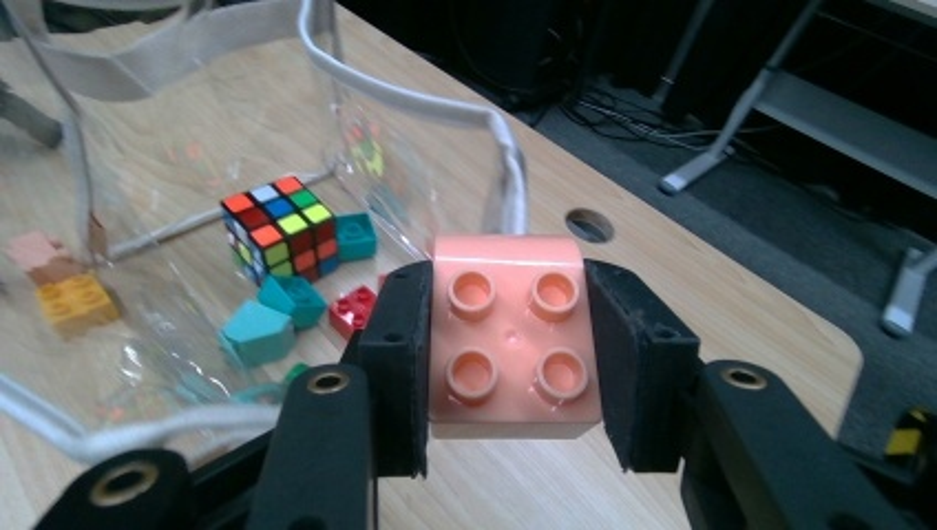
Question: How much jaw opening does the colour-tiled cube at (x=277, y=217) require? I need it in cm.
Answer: I'd put it at 7.3 cm.

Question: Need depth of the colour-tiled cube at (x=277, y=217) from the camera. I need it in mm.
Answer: The camera is 320 mm from the colour-tiled cube at (x=277, y=217).

